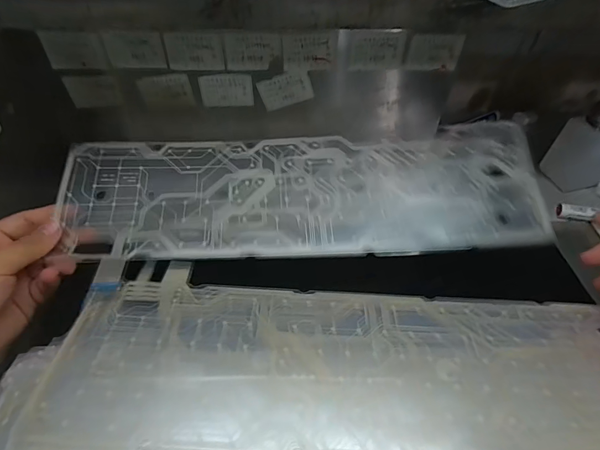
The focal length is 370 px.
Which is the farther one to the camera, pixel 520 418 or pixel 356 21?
pixel 356 21

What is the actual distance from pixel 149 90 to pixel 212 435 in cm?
37.4

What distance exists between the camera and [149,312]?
285mm

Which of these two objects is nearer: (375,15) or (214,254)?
(375,15)

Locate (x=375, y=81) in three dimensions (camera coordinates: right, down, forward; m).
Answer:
(0.088, -0.167, 0.431)

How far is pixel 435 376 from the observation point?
24.7 cm

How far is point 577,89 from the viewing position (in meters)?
0.651

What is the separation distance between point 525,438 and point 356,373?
0.343 ft

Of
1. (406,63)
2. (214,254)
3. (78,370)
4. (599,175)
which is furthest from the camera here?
(599,175)

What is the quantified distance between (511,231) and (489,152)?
81mm

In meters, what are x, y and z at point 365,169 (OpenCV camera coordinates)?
(0.062, -0.052, 0.349)

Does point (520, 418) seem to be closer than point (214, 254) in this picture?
Yes

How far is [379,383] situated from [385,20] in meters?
0.246

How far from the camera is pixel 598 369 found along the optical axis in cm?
25.5

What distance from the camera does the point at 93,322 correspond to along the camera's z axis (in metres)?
0.275

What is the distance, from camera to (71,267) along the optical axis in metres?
0.292

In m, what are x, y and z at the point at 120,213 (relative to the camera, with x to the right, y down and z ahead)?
(-0.158, -0.010, 0.325)

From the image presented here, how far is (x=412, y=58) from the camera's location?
0.415m

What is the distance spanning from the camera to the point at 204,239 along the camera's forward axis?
0.314 metres

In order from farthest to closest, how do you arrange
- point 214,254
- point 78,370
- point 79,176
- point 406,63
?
1. point 406,63
2. point 79,176
3. point 214,254
4. point 78,370

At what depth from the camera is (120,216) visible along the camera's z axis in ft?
1.062

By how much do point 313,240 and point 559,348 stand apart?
7.79 inches

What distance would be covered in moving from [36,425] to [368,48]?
0.432 meters
